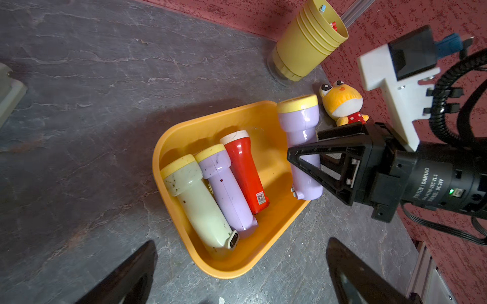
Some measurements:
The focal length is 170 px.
What does the arm have to do, in the gripper's frame, to bring its fingertips to the orange tray at (223, 268)?
[A] left: 0.7 in / up: 3.4 in / forward: 1.6 in [B] left: 0.7 in / down: 3.4 in / forward: 1.6 in
[B]
